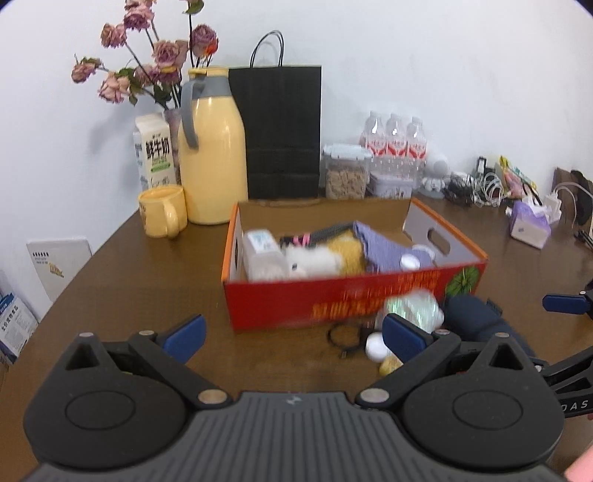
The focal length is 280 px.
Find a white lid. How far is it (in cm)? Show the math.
Position in the image: (336, 151)
Edges: (322, 150), (372, 153)
Size in pixels = √((372 − 322)² + (153 − 150)²) = 50 px
Actual size ≈ 11.8 cm
Distance = focal length × actual size / size in pixels = 280 × 11.8 / 50 = 66.1 cm
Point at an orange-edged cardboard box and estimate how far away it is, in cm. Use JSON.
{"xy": [303, 301], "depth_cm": 27.8}
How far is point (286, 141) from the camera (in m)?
0.608
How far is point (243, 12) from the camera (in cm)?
52.2
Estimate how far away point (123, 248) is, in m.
0.449
